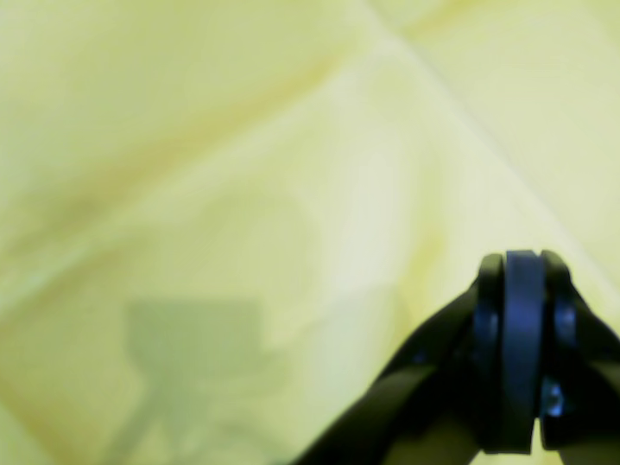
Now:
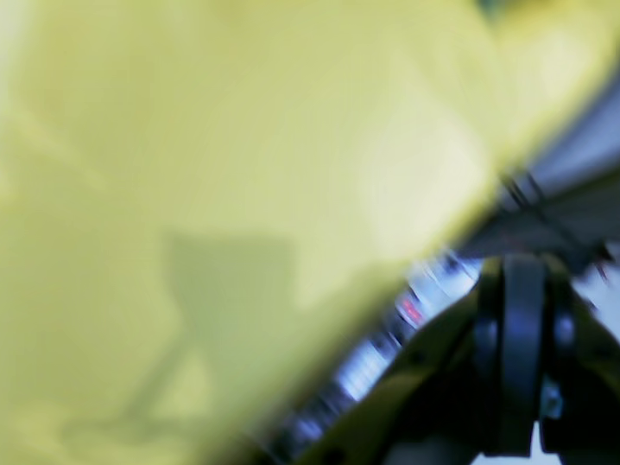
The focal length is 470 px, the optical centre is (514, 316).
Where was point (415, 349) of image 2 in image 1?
on the gripper
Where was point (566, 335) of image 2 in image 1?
on the gripper
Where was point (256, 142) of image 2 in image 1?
out of view
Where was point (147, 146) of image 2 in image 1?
out of view
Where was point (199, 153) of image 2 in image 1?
out of view
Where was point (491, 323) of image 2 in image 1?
on the gripper
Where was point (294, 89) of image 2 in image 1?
out of view
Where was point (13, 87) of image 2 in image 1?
out of view
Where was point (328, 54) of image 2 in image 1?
out of view
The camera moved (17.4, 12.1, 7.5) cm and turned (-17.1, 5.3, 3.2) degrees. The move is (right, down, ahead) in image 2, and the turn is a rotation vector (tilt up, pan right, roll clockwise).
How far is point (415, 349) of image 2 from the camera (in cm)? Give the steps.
In image 1: it moves with the camera, so can't triangulate
Depth ≈ 9.2 cm
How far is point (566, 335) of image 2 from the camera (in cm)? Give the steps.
In image 1: it moves with the camera, so can't triangulate
Depth ≈ 9.4 cm
